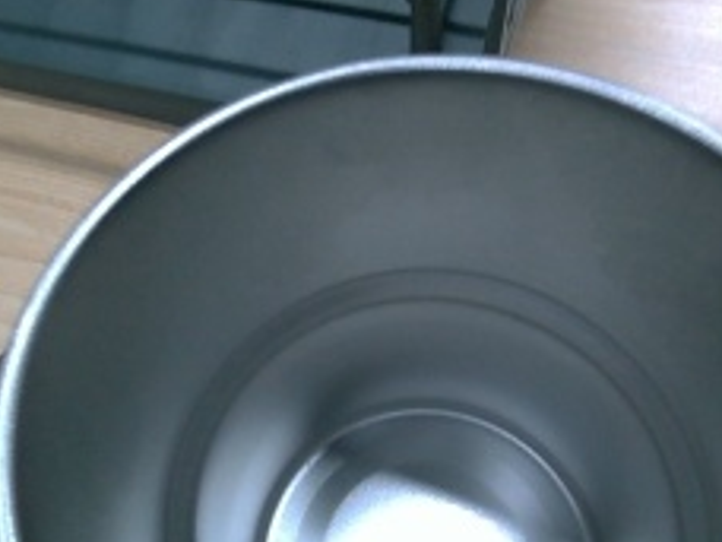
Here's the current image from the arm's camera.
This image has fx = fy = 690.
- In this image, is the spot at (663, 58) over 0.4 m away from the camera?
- nope
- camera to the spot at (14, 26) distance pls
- 0.210 m
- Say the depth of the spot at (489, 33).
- 0.147 m
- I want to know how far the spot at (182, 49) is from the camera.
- 0.195 m
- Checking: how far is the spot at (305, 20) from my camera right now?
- 0.190 m
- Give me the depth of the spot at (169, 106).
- 0.197 m
